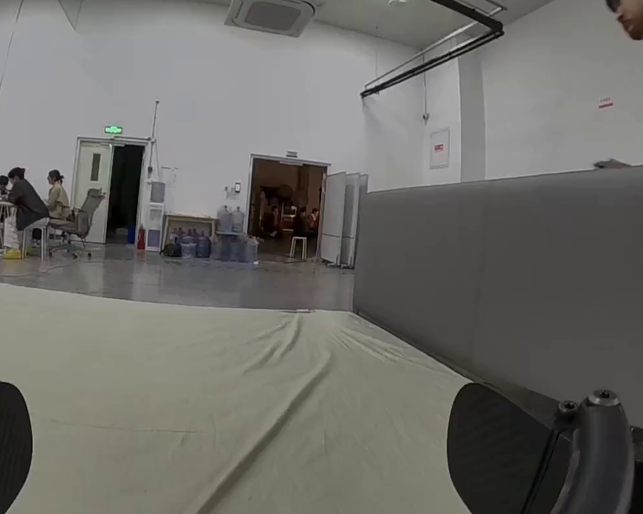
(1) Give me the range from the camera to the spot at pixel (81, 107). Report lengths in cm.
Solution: About 553 centimeters
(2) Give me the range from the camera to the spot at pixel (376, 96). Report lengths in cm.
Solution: About 786 centimeters
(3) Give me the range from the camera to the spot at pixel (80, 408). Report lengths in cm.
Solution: About 53 centimeters
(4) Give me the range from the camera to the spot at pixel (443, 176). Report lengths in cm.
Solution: About 795 centimeters
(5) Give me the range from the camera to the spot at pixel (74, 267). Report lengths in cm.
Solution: About 391 centimeters
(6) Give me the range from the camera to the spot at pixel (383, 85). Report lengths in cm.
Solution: About 696 centimeters
